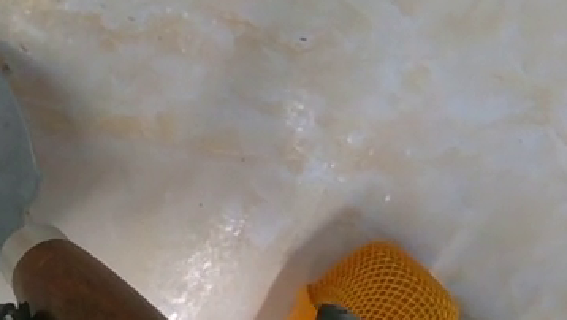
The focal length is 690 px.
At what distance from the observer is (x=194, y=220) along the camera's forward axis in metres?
0.244

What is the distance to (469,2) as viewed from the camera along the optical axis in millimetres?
241

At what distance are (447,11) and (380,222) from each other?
0.245 ft

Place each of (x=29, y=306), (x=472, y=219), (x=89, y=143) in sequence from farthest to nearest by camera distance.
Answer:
(x=472, y=219) > (x=89, y=143) > (x=29, y=306)

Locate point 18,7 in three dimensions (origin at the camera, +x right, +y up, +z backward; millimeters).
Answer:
(-88, 51, -222)

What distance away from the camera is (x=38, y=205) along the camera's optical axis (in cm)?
23.5

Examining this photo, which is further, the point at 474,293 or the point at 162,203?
the point at 474,293

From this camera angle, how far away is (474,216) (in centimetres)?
25.7

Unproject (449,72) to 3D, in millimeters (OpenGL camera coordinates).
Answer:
(55, 29, -245)

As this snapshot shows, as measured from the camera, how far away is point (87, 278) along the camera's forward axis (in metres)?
0.148

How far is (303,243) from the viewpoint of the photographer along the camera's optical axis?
25.1 cm

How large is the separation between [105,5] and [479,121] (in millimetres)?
133

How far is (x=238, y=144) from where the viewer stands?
0.789ft

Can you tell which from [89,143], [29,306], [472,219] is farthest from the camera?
[472,219]

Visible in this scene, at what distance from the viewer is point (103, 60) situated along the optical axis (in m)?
0.229

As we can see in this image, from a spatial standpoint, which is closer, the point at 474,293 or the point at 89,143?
the point at 89,143

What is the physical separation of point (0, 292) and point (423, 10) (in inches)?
7.05

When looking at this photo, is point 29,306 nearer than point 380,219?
Yes

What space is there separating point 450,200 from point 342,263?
0.162ft

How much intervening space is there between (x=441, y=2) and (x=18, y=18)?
0.140 meters

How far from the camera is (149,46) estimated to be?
9.07 inches

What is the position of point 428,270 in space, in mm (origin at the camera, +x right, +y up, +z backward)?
(52, -41, -259)

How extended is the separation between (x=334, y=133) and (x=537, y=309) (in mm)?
104
